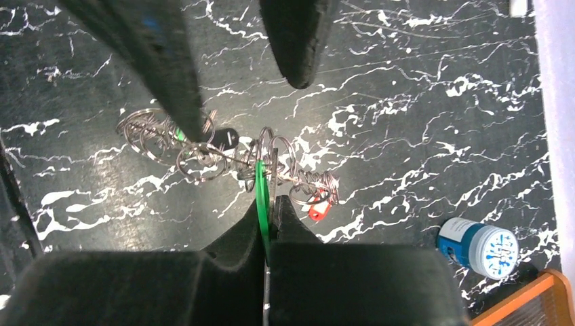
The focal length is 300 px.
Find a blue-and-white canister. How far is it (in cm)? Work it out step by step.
Pixel: (478, 244)
Opposite edges: (472, 269), (484, 224)
Size in pixels = sqrt((484 - 472)^2 + (269 - 224)^2) = 47 px
Real size ≈ 5.8 cm
Depth = focal length * real size / size in pixels = 300 * 5.8 / 47 = 37.0 cm
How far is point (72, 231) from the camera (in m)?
0.271
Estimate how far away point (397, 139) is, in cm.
38.4
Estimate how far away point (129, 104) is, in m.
0.279
